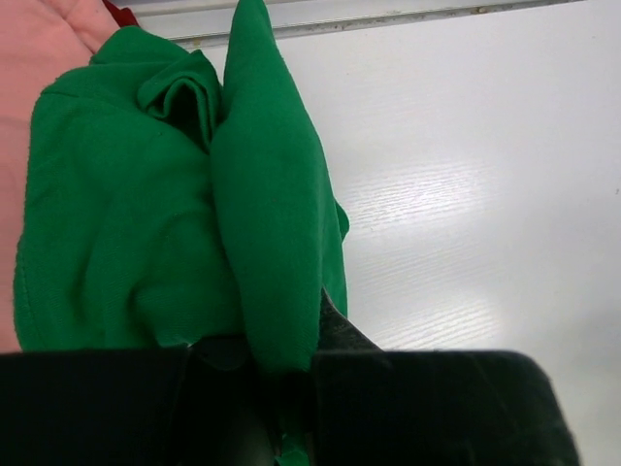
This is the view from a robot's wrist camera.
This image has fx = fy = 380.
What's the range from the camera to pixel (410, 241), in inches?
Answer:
13.3 in.
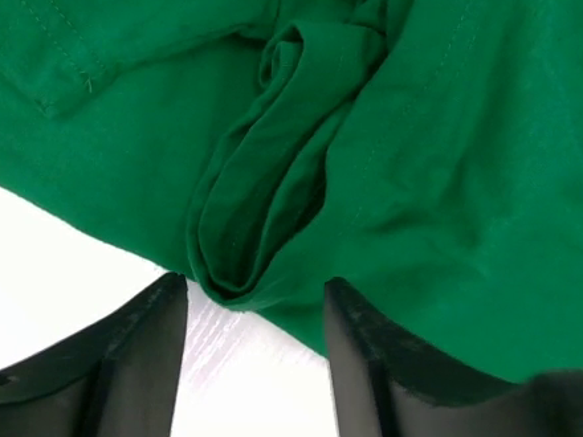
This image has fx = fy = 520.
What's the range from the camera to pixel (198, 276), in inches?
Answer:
6.5 in.
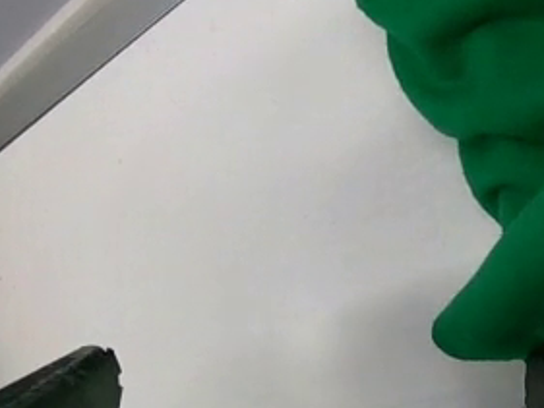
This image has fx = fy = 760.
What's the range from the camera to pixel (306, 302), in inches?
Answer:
7.8 in.
